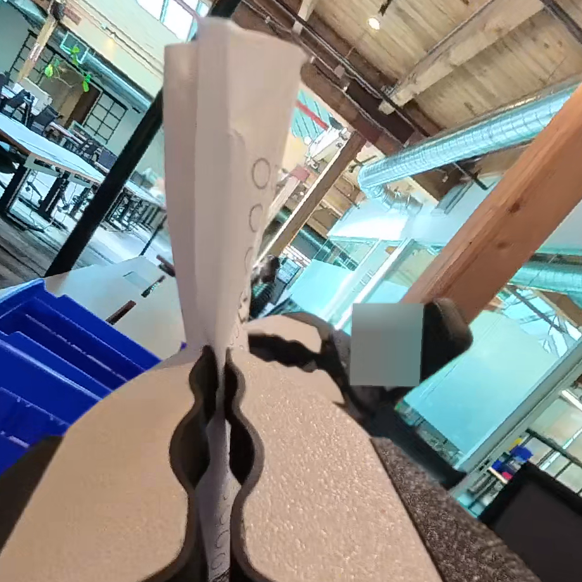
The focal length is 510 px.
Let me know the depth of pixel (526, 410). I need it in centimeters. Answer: about 303.6 cm
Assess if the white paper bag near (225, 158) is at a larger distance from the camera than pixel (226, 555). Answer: no
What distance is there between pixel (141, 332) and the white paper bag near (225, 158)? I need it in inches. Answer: about 48.2 in
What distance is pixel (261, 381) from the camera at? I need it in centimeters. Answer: about 10.9 cm
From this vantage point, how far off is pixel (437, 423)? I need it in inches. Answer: about 151.6 in
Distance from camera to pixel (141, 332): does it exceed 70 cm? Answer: yes
